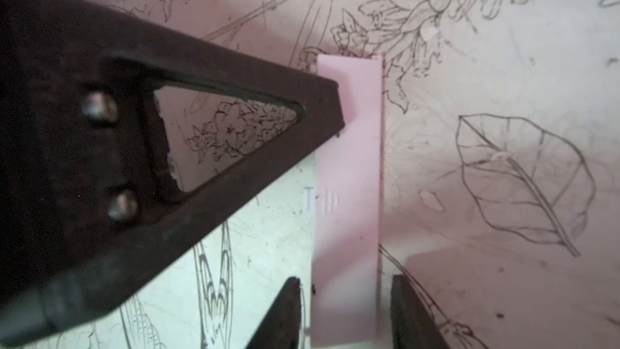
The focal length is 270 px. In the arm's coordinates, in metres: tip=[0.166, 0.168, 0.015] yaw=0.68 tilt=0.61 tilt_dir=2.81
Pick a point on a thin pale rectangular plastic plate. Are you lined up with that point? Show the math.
Thin pale rectangular plastic plate: at (347, 195)
Spot straight below the gripper: (349, 289)
Offset right in the picture ~ -0.001 m
Offset up in the picture ~ 0.032 m
Picture right, in the arm's axes = (cos(yaw), sin(yaw)) = (cos(0.68), sin(0.68)) = (0.778, 0.629)
Picture up, in the arm's axes = (-sin(yaw), cos(yaw)) = (-0.629, 0.778)
Move = offset right * picture right + offset up * picture up = -0.001 * (0.778, 0.629) + 0.032 * (-0.629, 0.778) = (-0.021, 0.024) m
Target = tip + move = (0.166, 0.168) + (-0.021, 0.024) = (0.145, 0.192) m
Length of the move = sqrt((-0.021)**2 + 0.024**2) = 0.032 m
Lined up (within 0.02 m)? 0.032 >= 0.02, so no
